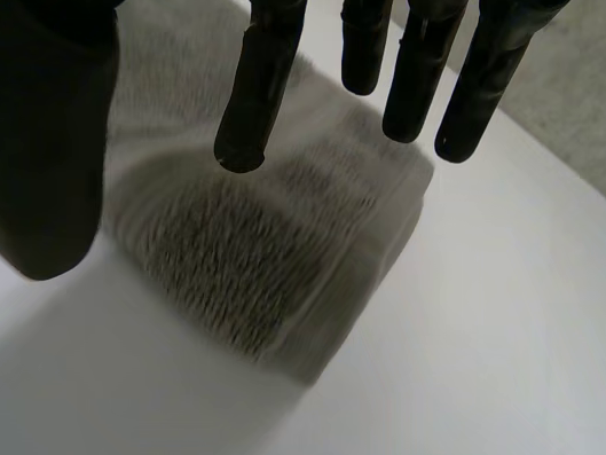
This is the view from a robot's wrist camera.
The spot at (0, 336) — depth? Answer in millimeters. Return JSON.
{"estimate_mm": 123}

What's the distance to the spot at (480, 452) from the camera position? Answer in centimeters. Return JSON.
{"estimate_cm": 19}

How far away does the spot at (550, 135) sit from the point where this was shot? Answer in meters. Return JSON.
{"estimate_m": 0.60}

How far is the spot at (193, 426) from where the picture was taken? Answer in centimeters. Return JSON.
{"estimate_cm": 13}

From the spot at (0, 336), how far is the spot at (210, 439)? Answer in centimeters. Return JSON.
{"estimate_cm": 7}

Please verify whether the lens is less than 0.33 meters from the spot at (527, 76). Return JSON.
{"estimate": false}

